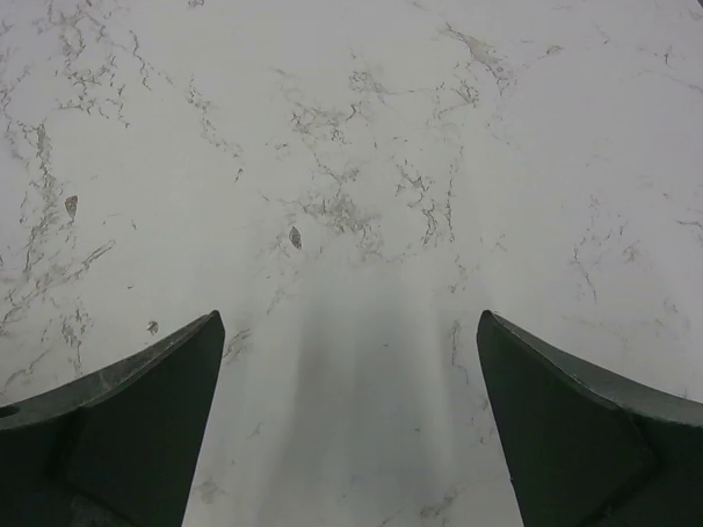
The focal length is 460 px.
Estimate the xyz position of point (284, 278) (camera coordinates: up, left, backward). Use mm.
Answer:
(-7, 33, -223)

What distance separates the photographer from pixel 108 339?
0.690 ft

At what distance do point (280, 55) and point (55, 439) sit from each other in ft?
0.961

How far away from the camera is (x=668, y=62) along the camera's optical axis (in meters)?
0.292

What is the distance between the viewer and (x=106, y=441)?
81mm

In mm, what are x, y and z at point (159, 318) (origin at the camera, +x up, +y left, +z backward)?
(-26, 91, -214)

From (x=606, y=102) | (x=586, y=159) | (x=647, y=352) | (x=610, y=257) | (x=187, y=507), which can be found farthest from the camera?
(x=606, y=102)

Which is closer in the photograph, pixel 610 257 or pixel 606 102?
pixel 610 257

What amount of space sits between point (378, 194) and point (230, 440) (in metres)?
0.141

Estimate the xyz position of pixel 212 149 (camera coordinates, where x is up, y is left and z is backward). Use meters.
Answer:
(0.067, 0.082, -0.267)

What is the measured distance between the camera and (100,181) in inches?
10.15

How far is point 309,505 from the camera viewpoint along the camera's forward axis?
174 mm

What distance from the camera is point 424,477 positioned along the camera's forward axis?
0.582 ft

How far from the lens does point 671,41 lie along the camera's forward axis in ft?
0.989

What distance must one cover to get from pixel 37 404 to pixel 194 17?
0.331 metres

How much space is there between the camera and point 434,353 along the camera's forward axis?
20.2 centimetres

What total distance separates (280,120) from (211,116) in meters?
0.043

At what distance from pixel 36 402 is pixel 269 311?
0.134 m

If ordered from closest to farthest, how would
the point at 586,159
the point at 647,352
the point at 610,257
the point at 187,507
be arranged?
the point at 187,507 → the point at 647,352 → the point at 610,257 → the point at 586,159

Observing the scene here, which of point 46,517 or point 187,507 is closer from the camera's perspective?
point 46,517

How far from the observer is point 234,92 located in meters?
0.290

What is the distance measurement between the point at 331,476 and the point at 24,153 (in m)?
0.257

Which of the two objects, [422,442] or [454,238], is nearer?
[422,442]
